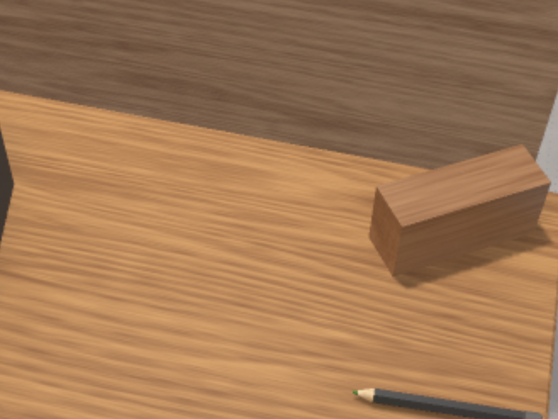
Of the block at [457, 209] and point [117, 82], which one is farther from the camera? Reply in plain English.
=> In terms of distance to the camera, between point [117, 82] and the block at [457, 209] the larger belongs to point [117, 82].
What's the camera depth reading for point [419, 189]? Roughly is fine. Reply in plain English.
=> The camera is separated from point [419, 189] by 54 cm.
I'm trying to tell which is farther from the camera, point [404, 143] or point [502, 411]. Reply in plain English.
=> Comparing point [404, 143] with point [502, 411], the object at greater depth is point [404, 143].
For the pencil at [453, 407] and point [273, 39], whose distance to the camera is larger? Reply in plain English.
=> Between point [273, 39] and the pencil at [453, 407], the one that lies farther from the camera is point [273, 39].
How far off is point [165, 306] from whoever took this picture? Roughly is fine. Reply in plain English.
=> Looking through the camera, point [165, 306] is about 54 cm away.
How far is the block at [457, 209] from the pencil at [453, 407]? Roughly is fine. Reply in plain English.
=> In the real scene, the block at [457, 209] and the pencil at [453, 407] are separated by 10 cm, point to point.
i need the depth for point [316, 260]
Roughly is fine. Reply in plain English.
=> Looking through the camera, point [316, 260] is about 56 cm away.
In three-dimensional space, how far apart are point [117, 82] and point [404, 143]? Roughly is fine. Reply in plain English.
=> In the real scene, point [117, 82] and point [404, 143] are separated by 27 cm, point to point.
